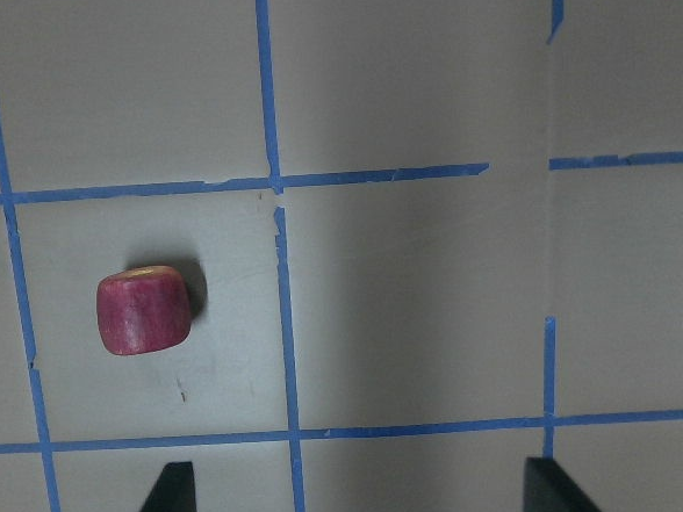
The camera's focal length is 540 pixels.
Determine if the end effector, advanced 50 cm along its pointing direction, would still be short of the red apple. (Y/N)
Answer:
N.
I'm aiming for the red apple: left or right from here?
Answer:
left
